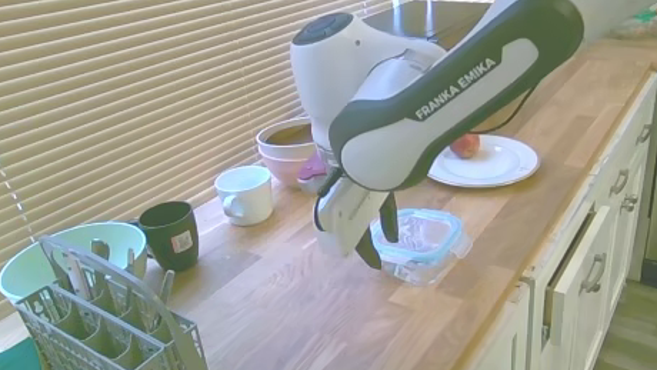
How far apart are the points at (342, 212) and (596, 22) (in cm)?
34.4
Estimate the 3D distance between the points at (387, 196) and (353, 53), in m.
0.248
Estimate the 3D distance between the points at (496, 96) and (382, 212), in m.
0.363
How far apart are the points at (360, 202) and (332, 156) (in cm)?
7.4
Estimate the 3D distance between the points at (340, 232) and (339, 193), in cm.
4.4
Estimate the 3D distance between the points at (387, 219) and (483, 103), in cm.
35.8
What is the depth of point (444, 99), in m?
0.455
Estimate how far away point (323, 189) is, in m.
0.627
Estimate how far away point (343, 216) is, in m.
0.643
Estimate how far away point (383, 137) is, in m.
0.488
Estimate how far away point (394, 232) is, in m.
0.798
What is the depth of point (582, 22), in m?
0.414
